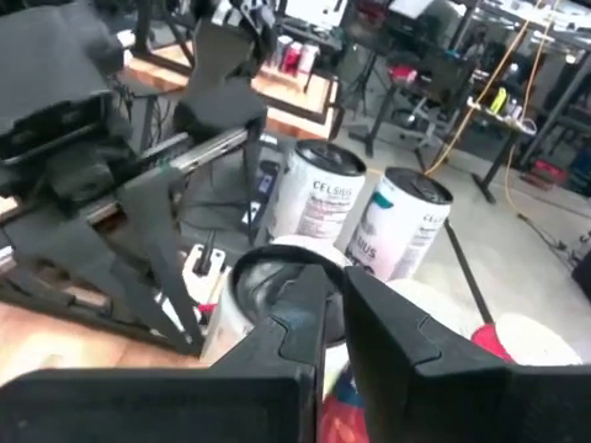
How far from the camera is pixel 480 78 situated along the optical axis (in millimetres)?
3385

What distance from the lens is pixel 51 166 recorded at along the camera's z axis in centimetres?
16.6

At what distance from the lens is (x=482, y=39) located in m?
4.132

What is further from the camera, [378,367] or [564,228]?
[564,228]

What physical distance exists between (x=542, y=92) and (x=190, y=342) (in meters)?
5.254

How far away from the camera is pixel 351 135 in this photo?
4017mm

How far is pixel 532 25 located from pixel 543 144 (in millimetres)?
1424

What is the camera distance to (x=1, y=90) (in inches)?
4.97

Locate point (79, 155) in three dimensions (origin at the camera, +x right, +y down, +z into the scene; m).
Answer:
(-0.091, -0.028, 0.171)

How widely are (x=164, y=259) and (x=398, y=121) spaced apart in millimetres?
4567

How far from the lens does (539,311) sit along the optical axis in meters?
2.493

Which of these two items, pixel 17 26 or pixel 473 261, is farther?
pixel 473 261

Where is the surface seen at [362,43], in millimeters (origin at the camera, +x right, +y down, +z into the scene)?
(709, -1872, 4171)

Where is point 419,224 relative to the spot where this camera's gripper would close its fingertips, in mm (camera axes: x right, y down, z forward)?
(74, -15, 170)

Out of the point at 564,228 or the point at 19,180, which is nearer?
the point at 19,180

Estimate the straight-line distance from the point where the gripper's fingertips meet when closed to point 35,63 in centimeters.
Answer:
12.1

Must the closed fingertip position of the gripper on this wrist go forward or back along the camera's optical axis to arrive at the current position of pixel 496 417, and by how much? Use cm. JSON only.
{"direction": "back", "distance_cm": 7.1}

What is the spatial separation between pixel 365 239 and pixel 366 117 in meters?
4.378

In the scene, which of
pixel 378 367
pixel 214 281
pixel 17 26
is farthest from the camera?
pixel 214 281

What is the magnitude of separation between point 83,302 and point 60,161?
1.227ft

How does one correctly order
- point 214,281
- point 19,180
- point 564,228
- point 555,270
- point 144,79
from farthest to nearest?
point 564,228 → point 555,270 → point 144,79 → point 214,281 → point 19,180

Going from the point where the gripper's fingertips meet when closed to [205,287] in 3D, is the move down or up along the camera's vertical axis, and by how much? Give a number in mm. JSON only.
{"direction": "down", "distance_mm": 75}

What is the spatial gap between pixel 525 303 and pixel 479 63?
2.059m

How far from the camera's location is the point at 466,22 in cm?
408.2

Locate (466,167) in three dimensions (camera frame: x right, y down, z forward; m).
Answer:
(1.934, -0.607, 4.478)

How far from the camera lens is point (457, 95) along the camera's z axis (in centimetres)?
341.0

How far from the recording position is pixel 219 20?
419 millimetres
